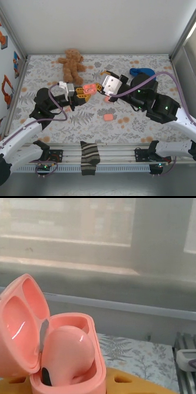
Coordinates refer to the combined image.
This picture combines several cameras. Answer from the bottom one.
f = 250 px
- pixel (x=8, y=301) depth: 7 centimetres
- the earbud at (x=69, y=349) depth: 7 centimetres
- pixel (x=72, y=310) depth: 89 centimetres
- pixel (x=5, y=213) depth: 79 centimetres
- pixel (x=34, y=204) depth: 77 centimetres
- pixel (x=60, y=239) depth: 81 centimetres
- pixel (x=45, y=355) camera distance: 7 centimetres
